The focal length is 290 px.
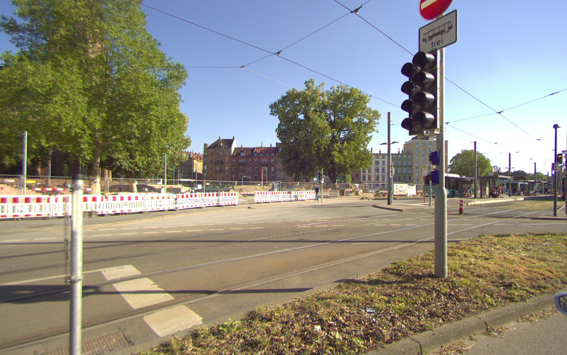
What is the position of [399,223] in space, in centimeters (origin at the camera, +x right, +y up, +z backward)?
(445, -163, -1133)

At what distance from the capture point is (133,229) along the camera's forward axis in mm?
9700

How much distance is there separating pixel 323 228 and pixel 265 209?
864cm

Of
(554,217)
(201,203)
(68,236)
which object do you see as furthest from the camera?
(201,203)

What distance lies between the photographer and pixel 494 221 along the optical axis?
1234 cm

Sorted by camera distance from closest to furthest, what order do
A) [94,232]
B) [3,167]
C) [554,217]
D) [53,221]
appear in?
[94,232], [53,221], [554,217], [3,167]

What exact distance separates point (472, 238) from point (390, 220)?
5.18m

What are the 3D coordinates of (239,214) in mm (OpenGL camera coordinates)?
(-2361, -1691, -14817)

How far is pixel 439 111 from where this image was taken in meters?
4.23

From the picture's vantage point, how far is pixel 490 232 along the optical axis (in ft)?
27.6

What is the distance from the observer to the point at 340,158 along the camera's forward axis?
5128 cm

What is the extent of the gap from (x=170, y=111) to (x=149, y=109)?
370cm

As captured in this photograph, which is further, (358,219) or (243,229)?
(358,219)

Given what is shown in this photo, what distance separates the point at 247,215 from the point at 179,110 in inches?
1062

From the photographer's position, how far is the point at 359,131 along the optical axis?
5296cm

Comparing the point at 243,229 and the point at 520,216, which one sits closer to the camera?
the point at 243,229

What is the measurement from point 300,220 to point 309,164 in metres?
41.3

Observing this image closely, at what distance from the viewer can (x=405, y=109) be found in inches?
178

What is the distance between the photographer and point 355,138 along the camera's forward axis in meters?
57.4

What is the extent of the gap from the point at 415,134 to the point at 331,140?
170 ft

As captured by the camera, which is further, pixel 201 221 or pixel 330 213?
pixel 330 213

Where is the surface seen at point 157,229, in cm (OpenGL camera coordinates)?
(-425, -159, -967)

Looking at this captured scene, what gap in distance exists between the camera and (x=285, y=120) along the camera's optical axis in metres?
55.4
